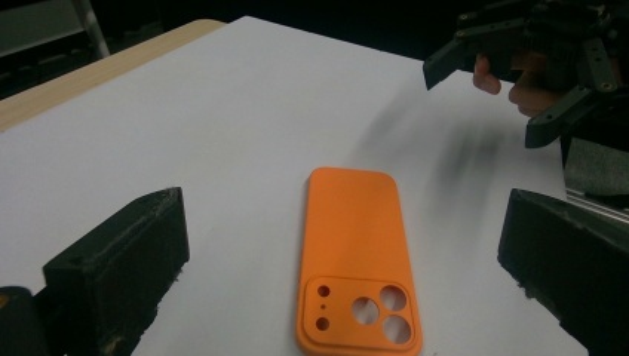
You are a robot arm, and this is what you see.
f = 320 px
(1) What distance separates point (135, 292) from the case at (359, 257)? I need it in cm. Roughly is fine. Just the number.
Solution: 17
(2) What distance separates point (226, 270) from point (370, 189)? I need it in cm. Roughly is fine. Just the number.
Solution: 13
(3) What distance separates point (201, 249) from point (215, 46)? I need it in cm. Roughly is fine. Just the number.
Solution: 34
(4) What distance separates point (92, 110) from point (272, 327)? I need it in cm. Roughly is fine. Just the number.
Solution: 30
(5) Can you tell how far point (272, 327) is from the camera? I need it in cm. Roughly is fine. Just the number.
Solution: 20
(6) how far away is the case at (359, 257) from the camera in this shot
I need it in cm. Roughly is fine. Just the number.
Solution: 22
